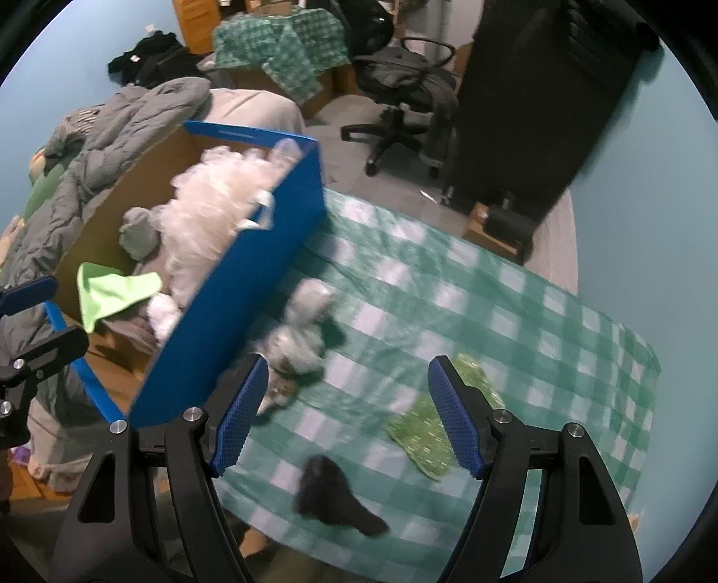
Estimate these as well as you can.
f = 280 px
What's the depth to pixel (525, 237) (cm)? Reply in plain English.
92.6 cm from the camera.
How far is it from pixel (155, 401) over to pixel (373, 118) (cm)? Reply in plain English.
Around 182.2 cm, point to point.
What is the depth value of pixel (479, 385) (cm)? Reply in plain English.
Close to 22.6 cm.
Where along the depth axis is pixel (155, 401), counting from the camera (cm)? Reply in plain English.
16.1 cm, roughly.
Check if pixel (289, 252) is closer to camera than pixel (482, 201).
Yes
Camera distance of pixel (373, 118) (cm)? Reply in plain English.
Approximately 151.1 cm.
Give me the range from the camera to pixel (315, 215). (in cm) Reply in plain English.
The camera is 30.5 cm from pixel (315, 215).
